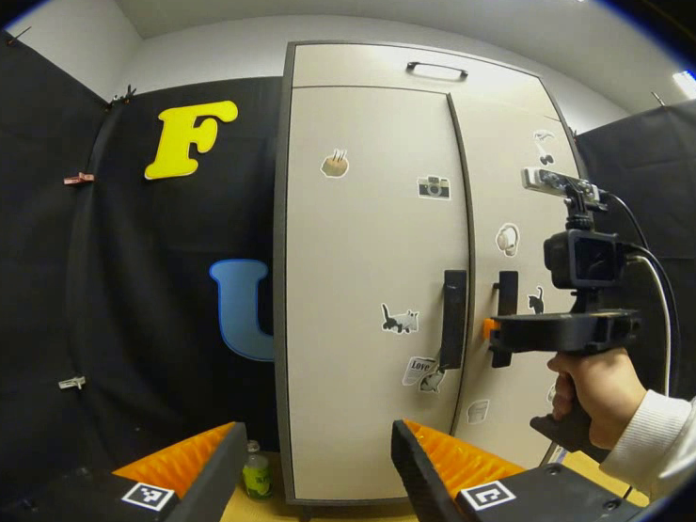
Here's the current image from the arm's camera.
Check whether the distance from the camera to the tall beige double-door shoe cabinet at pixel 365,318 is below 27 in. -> Yep
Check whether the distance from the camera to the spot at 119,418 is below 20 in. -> Nope
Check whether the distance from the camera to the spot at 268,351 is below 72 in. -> Yep
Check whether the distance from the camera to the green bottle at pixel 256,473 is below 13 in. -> Nope
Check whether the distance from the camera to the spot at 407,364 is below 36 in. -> Yep
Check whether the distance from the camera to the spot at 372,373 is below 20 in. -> Yep
